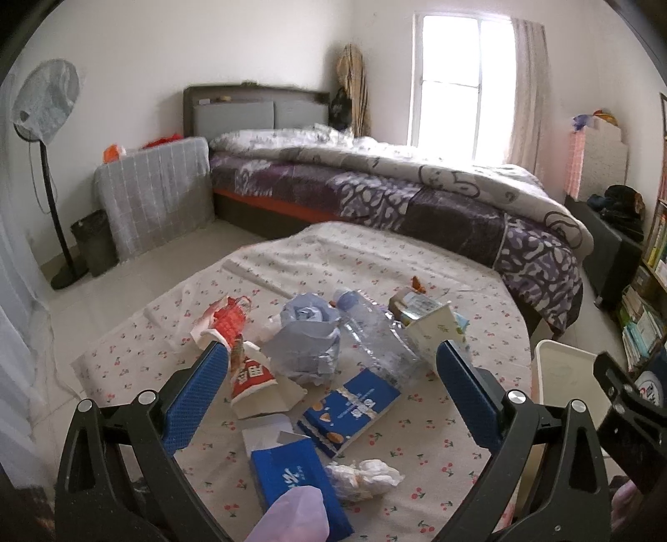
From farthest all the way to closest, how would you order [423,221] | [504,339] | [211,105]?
[211,105], [423,221], [504,339]

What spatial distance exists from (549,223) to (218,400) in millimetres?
779

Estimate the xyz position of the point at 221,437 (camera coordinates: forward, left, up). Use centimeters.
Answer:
(19.1, 10.5, -15.5)

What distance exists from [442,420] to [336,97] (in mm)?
2776

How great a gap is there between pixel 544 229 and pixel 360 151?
2.291 ft

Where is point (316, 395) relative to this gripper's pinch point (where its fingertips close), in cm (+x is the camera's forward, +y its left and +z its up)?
(10.0, 1.7, -8.4)

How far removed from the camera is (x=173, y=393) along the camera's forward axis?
6.4 centimetres

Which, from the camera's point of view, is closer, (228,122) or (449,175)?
(449,175)

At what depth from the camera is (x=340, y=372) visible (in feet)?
0.843

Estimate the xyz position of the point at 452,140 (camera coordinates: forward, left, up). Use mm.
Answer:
(2184, -1221, 1360)

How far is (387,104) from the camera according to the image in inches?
92.44

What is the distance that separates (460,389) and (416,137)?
286.9 cm

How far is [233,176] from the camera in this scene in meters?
1.095

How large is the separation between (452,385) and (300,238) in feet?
1.612

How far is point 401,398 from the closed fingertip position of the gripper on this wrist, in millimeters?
162

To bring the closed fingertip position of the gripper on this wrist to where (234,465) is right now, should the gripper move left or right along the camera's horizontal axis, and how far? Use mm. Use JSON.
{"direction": "left", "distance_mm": 86}

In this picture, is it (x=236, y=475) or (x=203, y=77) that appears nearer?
(x=236, y=475)

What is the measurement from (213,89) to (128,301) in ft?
5.004

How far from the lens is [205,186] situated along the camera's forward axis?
127.4cm

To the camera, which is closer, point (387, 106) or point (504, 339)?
point (504, 339)

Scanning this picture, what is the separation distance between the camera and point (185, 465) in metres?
0.154

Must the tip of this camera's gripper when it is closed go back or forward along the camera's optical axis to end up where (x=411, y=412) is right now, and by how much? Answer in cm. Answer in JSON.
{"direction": "forward", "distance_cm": 9.3}

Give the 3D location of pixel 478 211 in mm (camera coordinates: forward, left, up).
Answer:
(526, -342, 146)

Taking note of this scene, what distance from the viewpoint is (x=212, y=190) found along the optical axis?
1.304 meters

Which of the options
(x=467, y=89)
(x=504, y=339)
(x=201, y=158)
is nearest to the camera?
(x=504, y=339)

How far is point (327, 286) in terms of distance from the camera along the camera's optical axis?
41.2 cm

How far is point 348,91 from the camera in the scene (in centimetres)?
213.9
